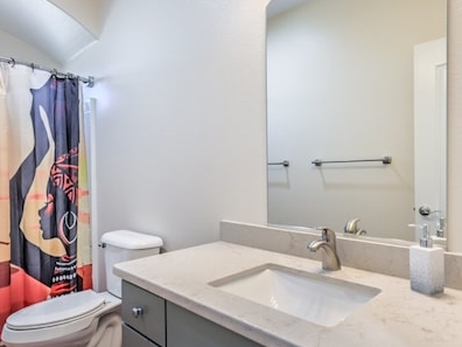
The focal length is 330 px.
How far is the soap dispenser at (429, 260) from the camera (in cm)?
87.2
